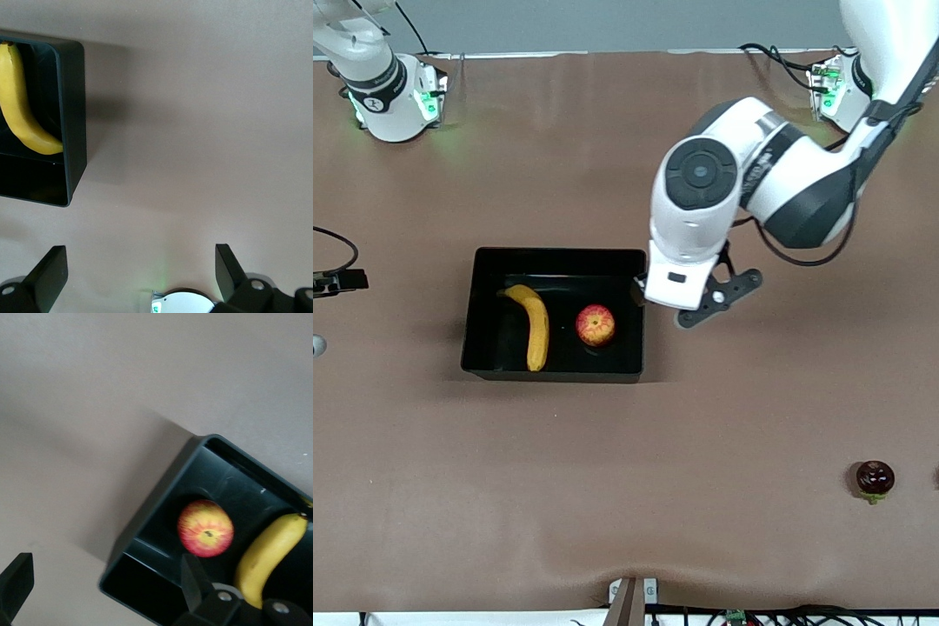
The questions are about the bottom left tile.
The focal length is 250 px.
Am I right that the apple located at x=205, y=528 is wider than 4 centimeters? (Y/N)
Y.
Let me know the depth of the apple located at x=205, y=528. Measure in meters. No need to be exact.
0.33 meters.
